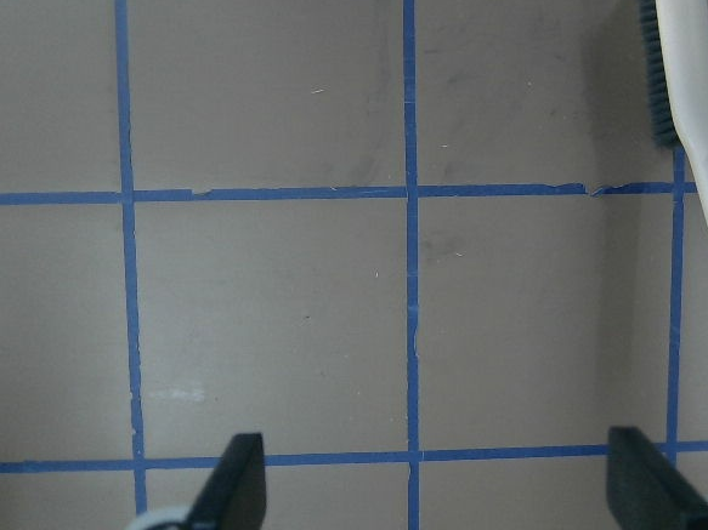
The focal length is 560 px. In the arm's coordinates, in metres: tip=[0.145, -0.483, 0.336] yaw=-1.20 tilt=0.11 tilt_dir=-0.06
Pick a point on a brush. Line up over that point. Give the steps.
Brush: at (684, 93)
Going straight down, the gripper lands at: (391, 303)
Gap right in the picture ≈ 0.231 m
Gap up in the picture ≈ 0.167 m
Picture right, in the arm's axes = (cos(yaw), sin(yaw)) = (cos(-1.20), sin(-1.20)) = (0.362, -0.932)
Picture up, in the arm's axes = (-sin(yaw), cos(yaw)) = (0.932, 0.362)
Move = gap right × picture right + gap up × picture up = 0.231 × (0.362, -0.932) + 0.167 × (0.932, 0.362) = (0.239, -0.155) m
Goal = tip + move = (0.145, -0.483) + (0.239, -0.155) = (0.384, -0.638) m
Length of the move = √(0.239² + (-0.155)²) = 0.285 m
Lined up before moving (within 0.02 m)? 0.285 ≥ 0.02, so no
